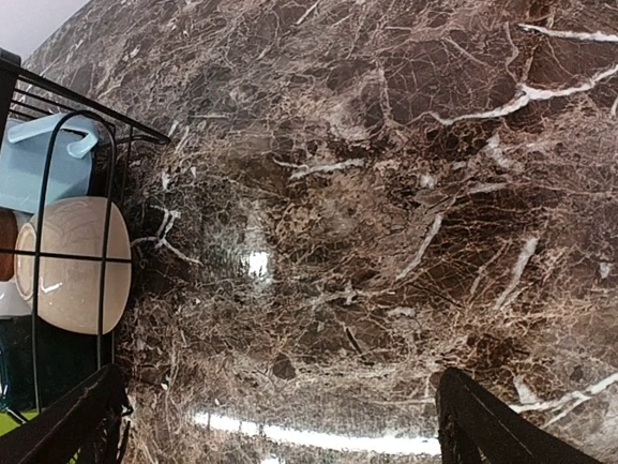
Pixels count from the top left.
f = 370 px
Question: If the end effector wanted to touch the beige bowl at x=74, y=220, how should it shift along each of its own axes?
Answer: Left 0.149 metres, down 0.022 metres and forward 0.146 metres

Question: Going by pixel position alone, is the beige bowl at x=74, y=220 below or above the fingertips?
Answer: Above

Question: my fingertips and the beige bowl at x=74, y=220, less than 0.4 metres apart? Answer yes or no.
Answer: Yes

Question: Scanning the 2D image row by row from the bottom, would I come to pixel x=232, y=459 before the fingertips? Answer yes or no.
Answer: Yes

